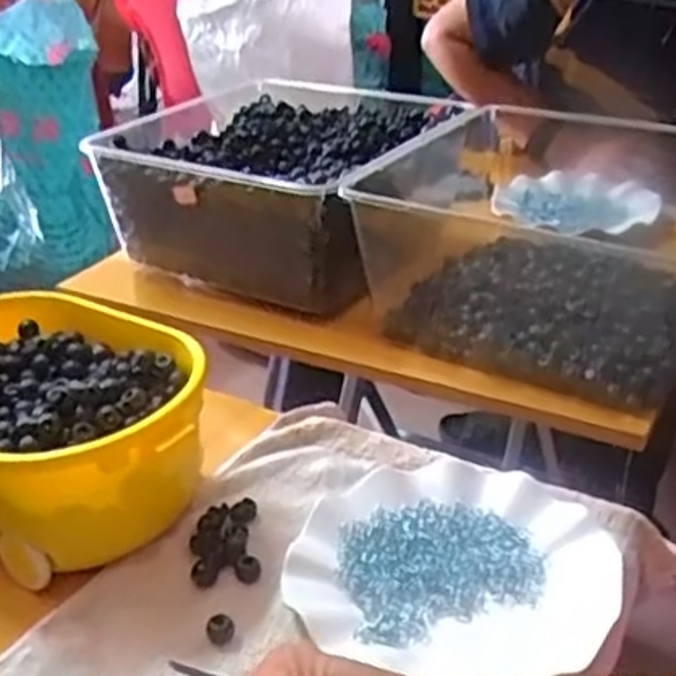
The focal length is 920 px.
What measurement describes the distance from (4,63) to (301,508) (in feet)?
3.793

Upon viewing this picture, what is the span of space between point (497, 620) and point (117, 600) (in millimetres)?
221

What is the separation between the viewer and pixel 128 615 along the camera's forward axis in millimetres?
533

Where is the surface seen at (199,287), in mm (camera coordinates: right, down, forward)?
(-138, -51, 921)

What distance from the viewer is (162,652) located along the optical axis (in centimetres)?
50.3

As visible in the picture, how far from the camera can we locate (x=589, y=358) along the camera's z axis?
29.38 inches

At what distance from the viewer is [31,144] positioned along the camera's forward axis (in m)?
1.558

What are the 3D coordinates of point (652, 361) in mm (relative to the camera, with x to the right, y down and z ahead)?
(252, 19, 736)

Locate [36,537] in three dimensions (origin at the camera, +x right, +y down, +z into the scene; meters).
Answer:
(-0.176, 0.116, 0.539)

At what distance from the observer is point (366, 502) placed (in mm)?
584

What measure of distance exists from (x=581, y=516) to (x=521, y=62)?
2.356ft

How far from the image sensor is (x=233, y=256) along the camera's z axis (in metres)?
0.880

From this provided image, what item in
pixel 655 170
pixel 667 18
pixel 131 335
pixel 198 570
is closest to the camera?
pixel 198 570

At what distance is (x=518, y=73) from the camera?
1143 mm

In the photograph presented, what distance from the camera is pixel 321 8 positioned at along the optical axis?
5.095 ft

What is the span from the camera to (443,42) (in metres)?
1.146

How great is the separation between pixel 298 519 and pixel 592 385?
0.274m

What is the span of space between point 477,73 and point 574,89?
124 millimetres

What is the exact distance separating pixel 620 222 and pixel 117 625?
2.391 ft

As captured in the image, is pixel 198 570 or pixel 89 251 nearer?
pixel 198 570

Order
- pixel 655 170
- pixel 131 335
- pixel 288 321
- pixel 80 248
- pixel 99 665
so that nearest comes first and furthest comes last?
pixel 99 665
pixel 131 335
pixel 288 321
pixel 655 170
pixel 80 248

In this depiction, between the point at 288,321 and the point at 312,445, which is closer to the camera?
the point at 312,445

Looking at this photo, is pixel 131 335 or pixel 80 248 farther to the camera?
pixel 80 248
